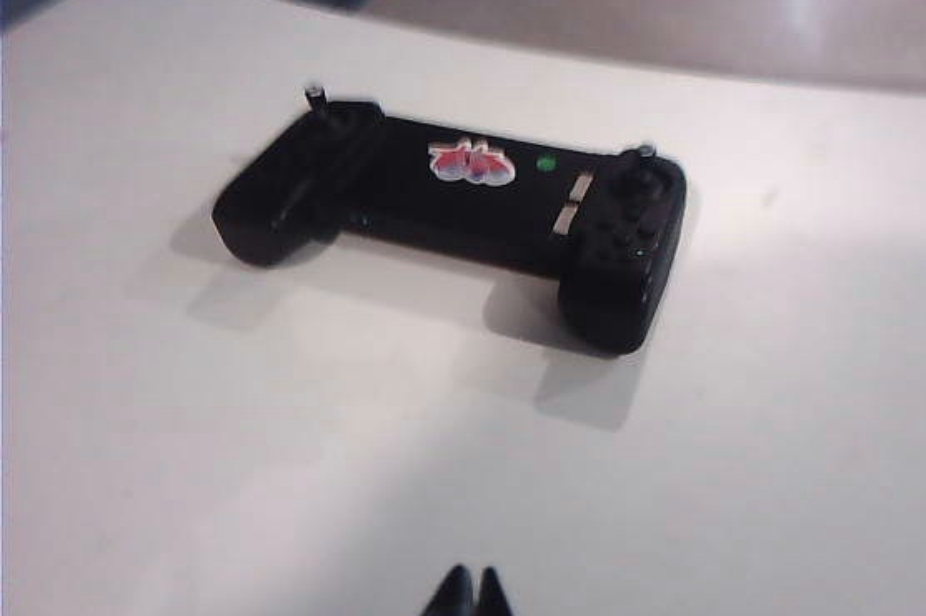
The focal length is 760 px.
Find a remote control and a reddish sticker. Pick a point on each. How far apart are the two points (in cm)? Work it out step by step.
Remote control: pixel (590, 220), depth ≈ 34.4 cm
Reddish sticker: pixel (475, 162), depth ≈ 39.2 cm
Offset across the image ≈ 6.6 cm
Depth offset = 39.2 - 34.4 = 4.8 cm
Total distance = √(offset across the image² + depth offset²) = √(6.6² + 4.8²) = 8.2 cm
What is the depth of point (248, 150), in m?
0.452
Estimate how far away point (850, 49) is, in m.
1.871
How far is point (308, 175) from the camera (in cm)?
37.0
